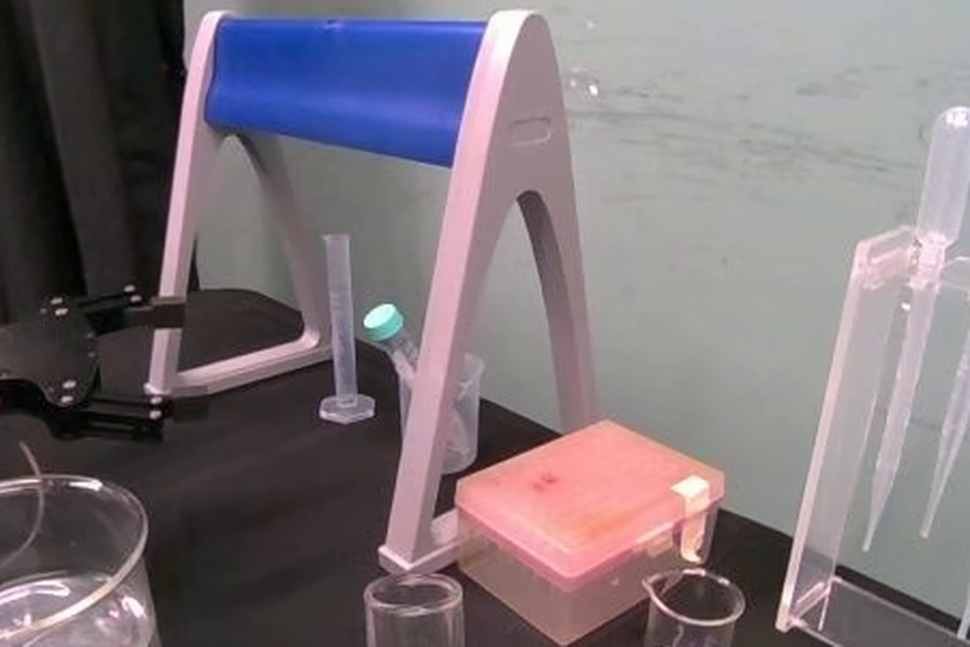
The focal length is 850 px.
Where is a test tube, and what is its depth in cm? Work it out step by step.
Pixel: (345, 408)
Endpoints: (346, 234), (346, 423)
Apparent span = 423 − 234 = 189 px
Real span ≈ 13.6 cm
Depth = focal length × real span ÷ apparent span = 850 × 13.6 ÷ 189 = 61.2 cm
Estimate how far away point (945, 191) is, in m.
0.315
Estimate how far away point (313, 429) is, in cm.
60.3
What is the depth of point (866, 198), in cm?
63.6
